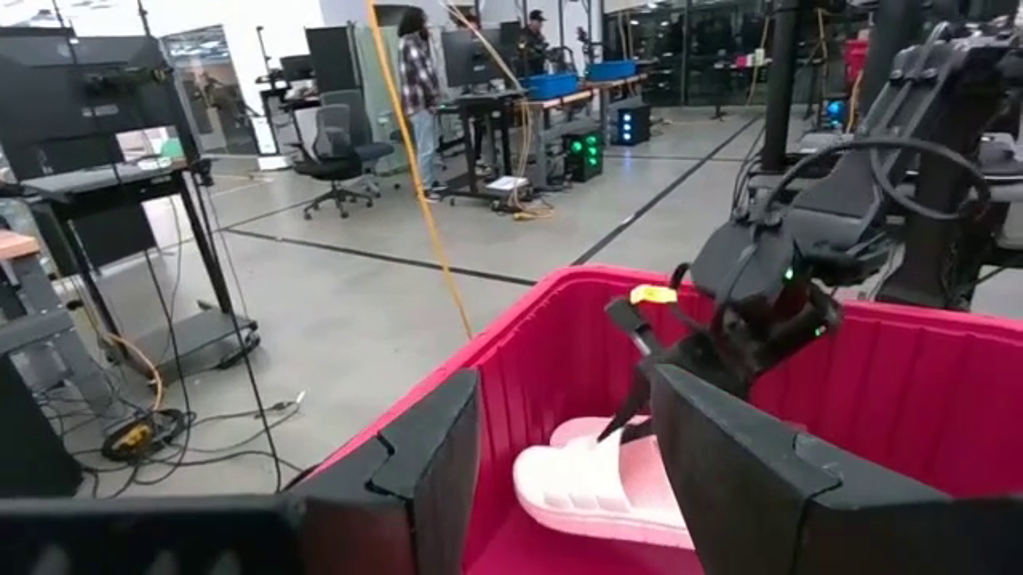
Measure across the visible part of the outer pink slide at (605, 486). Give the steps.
Physical size ~ 8.6 cm
Opposite edges: (599, 537), (612, 434)
Size in pixels = sqrt((612 - 599)**2 + (537 - 434)**2) = 104 px
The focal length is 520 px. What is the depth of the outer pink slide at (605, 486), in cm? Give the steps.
Distance = focal length * physical size / size in pixels = 520 * 8.6 / 104 = 43.0 cm
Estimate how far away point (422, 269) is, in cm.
347.4
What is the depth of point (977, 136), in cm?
48.6
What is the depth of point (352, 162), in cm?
489.4
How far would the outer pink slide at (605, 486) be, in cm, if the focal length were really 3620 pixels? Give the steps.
Distance = focal length * physical size / size in pixels = 3620 * 8.6 / 104 = 299.3 cm
